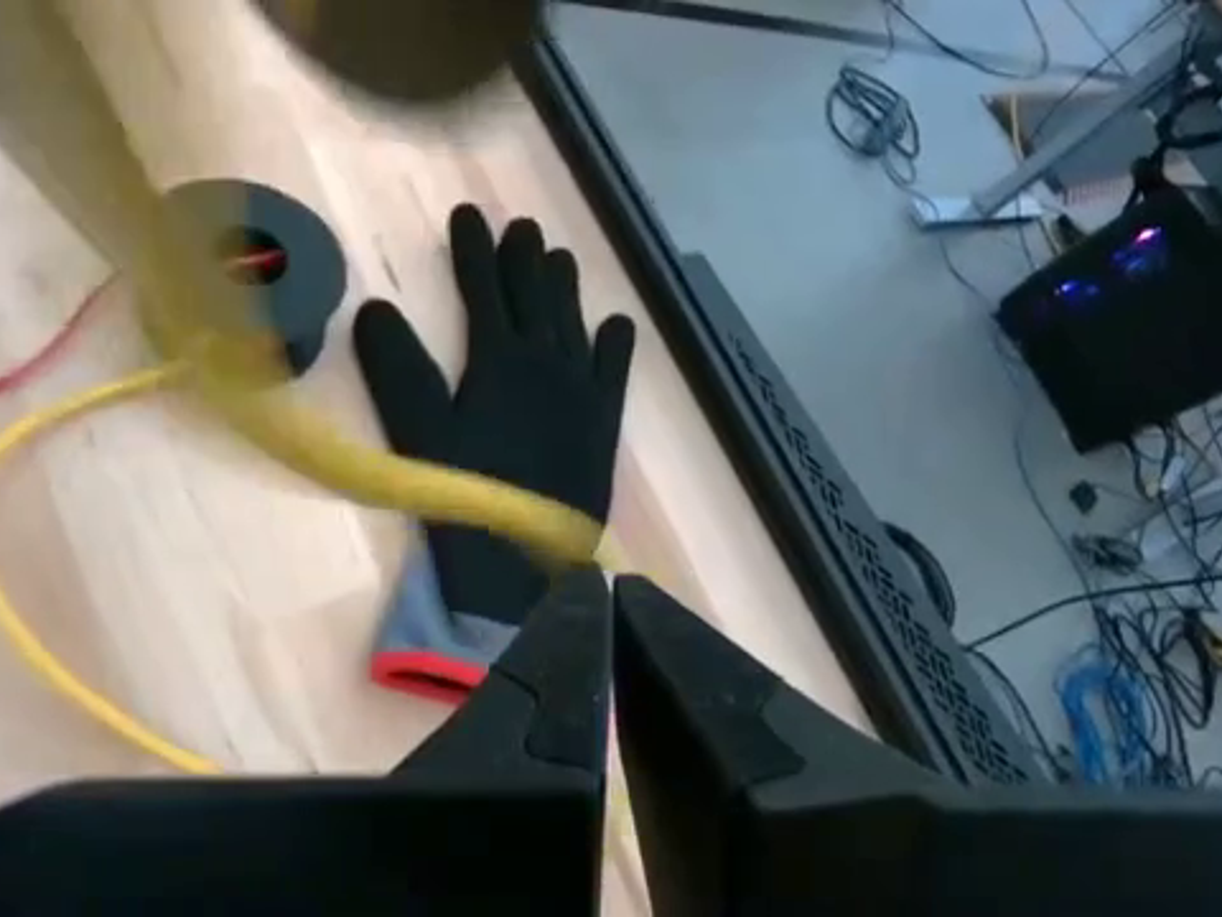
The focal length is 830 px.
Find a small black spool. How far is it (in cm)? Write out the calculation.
Location: (271, 230)
Opposite edges: (236, 282), (322, 223)
Apparent size = √((322 - 236)² + (282 - 223)²) = 104 px
Real size ≈ 3.8 cm
Depth = focal length · real size / apparent size = 830 · 3.8 / 104 = 30.3 cm
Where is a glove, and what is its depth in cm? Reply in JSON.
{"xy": [525, 424], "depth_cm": 32.4}
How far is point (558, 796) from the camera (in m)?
0.04
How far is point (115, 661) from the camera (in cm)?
23.8
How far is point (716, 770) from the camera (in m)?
0.07
